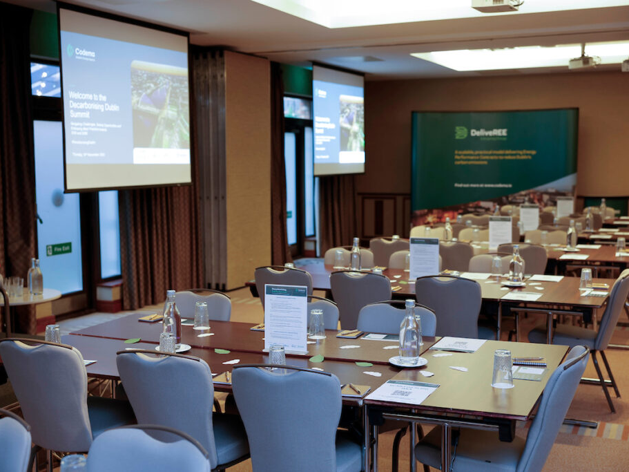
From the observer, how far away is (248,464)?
4.08m

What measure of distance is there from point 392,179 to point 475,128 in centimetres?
217

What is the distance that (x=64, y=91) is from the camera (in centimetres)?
639

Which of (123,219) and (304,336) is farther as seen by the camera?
(123,219)

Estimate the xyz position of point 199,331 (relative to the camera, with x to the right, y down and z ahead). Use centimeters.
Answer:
(-63, 52, 391)

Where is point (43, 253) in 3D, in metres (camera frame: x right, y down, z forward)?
(-2.81, 0.18, 7.42)

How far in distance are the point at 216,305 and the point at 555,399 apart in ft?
7.58

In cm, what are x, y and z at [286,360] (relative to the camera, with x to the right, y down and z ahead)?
(-13, 57, 327)

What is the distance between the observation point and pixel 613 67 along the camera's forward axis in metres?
12.0

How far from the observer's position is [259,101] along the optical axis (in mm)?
9729

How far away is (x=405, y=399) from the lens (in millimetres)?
2661

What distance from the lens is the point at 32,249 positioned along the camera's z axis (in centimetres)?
685

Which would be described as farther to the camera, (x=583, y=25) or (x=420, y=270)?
(x=583, y=25)

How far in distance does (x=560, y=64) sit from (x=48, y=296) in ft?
30.9

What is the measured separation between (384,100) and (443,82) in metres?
1.17

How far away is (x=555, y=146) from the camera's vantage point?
39.3 feet

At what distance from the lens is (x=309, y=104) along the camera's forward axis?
40.9ft

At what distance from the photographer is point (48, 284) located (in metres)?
7.51

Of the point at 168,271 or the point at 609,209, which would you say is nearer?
the point at 168,271

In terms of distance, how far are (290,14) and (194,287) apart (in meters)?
3.71

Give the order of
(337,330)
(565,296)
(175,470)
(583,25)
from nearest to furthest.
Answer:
1. (175,470)
2. (337,330)
3. (565,296)
4. (583,25)

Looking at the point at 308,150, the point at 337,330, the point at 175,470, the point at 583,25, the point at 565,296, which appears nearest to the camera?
the point at 175,470

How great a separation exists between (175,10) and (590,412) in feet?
16.5
